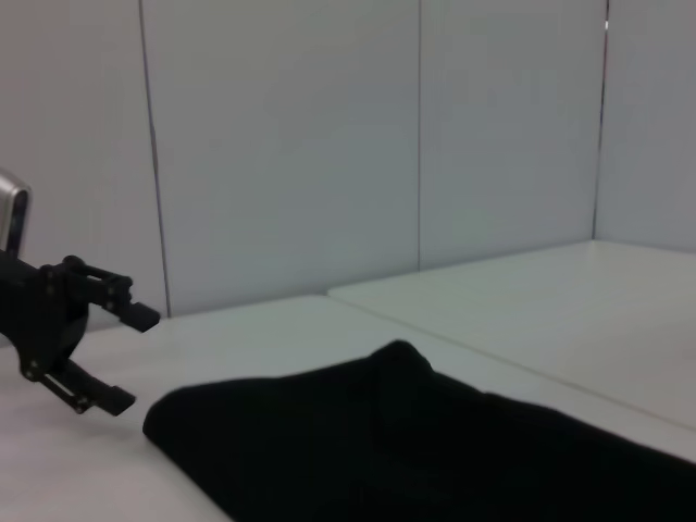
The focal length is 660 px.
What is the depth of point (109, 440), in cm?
47.6
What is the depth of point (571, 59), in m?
1.11
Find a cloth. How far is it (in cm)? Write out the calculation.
Location: (377, 437)
Endpoints: (144, 431), (601, 431)
Apparent size = 601 - 144 = 457 px
Physical size: about 31.9 cm
Distance from the camera = focal length * physical size / apparent size = 660 * 31.9 / 457 = 46.1 cm
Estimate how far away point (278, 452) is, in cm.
43.2
